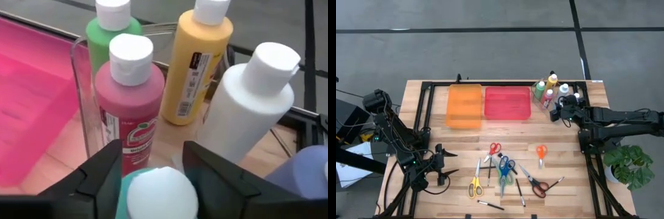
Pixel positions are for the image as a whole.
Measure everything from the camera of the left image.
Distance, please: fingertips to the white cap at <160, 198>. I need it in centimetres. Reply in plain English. Looks like 3.2 cm.
